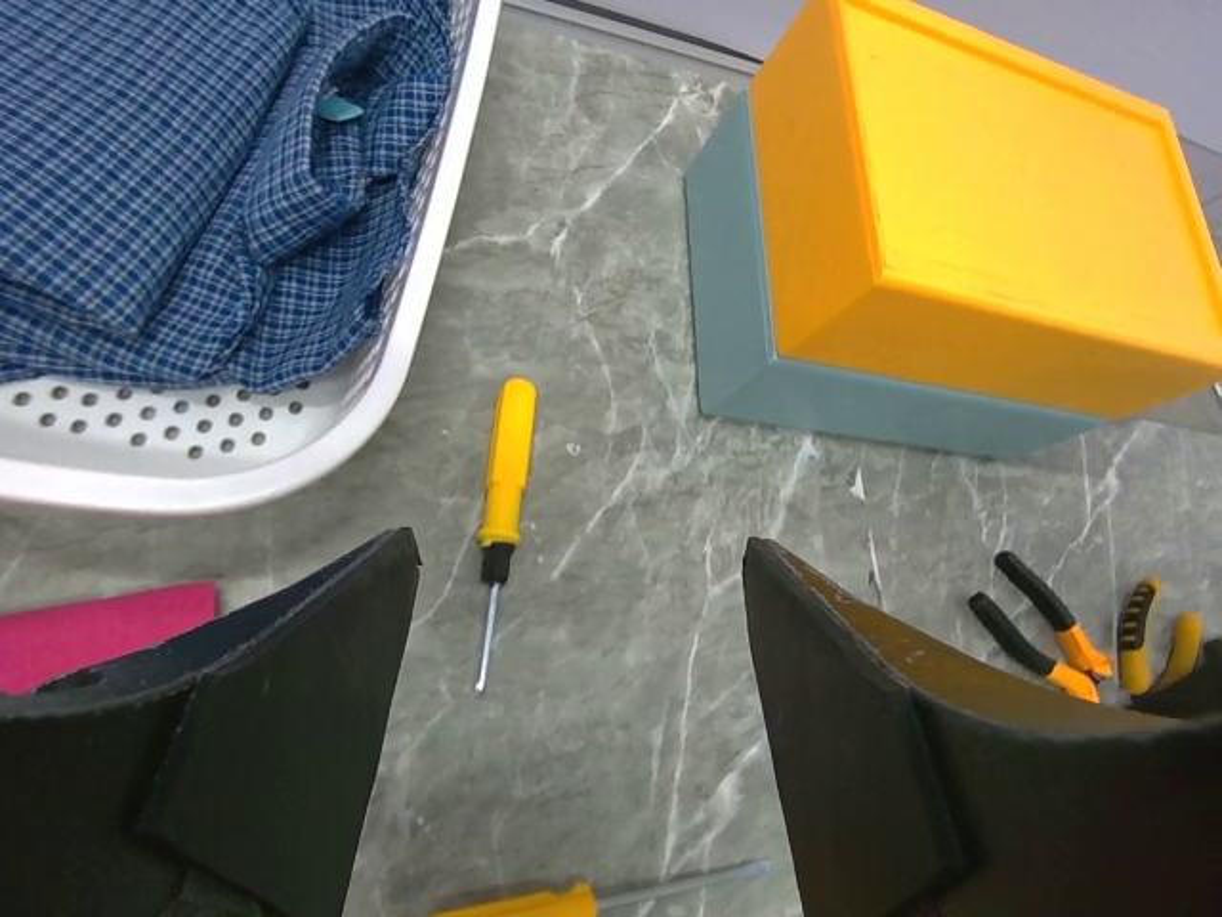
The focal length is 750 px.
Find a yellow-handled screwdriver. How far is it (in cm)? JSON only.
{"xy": [499, 535], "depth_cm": 33.0}
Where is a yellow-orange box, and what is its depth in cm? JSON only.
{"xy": [986, 220], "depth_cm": 32.0}
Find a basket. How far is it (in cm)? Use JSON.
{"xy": [83, 447], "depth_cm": 29.0}
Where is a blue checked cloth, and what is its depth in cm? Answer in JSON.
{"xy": [249, 281], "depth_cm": 29.9}
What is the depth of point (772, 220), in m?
0.36
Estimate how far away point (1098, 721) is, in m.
0.06
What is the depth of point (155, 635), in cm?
26.5
